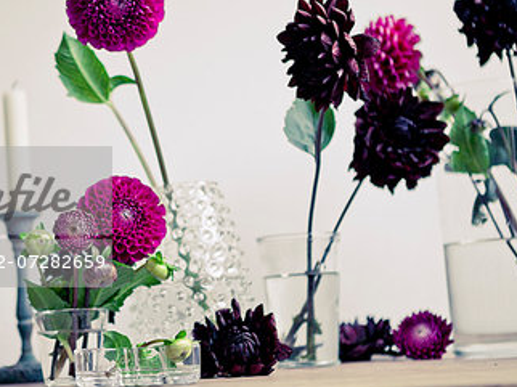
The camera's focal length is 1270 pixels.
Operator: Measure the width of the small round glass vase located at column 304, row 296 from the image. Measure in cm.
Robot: 6.4 centimetres.
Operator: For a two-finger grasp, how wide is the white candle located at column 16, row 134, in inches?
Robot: 0.8 inches.
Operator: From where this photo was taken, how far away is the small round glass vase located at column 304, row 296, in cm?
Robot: 110.3 centimetres.
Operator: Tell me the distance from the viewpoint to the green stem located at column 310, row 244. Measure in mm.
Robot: 1108 millimetres.
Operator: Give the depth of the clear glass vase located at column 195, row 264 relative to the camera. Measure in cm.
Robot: 112.6 centimetres.
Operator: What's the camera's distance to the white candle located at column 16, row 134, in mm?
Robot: 1200 millimetres.
